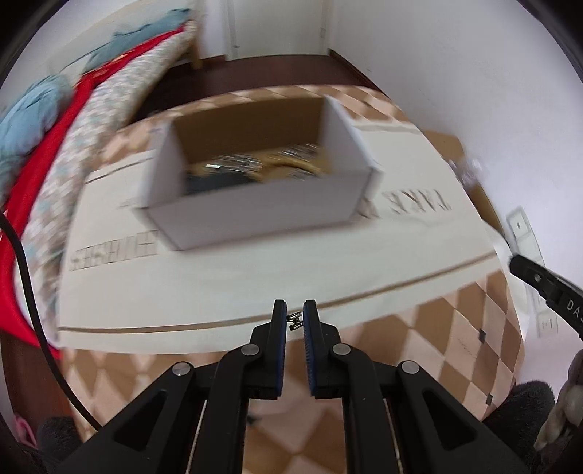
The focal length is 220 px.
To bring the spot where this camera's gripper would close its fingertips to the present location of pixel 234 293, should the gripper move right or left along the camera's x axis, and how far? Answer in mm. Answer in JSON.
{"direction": "left", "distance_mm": 48}

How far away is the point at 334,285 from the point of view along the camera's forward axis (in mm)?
185

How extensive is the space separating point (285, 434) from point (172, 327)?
129mm

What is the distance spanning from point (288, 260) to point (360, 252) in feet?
0.218

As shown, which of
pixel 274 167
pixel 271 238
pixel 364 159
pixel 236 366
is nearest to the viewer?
pixel 236 366

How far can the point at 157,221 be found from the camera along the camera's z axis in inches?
5.71

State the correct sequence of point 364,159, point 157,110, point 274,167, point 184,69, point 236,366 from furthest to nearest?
1. point 184,69
2. point 157,110
3. point 274,167
4. point 364,159
5. point 236,366

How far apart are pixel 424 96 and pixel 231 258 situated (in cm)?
113.7

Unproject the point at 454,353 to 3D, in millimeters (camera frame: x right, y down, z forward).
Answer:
(158, 103, 158)

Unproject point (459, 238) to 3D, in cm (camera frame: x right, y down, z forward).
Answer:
(19.7, -1.1, 21.2)

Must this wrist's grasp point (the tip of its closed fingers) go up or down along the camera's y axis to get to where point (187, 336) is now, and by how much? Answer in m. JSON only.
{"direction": "down", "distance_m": 0.039}

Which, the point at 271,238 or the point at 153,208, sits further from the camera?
the point at 271,238

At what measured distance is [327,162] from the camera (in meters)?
0.243

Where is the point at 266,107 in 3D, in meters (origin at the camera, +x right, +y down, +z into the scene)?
(-0.027, -0.144, 0.198)

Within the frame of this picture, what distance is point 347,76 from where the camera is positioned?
50.79 inches

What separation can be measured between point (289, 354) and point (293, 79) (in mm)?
1611

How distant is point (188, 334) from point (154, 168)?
14.0 centimetres

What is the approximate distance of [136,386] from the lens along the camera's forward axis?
0.442 feet

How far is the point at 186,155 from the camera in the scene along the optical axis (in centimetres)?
22.5

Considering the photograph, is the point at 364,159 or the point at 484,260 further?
the point at 484,260

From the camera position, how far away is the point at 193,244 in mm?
187

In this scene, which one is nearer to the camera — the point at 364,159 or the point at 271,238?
the point at 364,159

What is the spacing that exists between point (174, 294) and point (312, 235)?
0.136m

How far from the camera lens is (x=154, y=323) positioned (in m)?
0.162

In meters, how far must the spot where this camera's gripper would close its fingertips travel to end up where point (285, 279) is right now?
0.056

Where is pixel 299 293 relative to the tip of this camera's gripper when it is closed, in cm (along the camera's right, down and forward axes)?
(0.5, 0.3, 5.0)

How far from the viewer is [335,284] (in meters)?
0.185
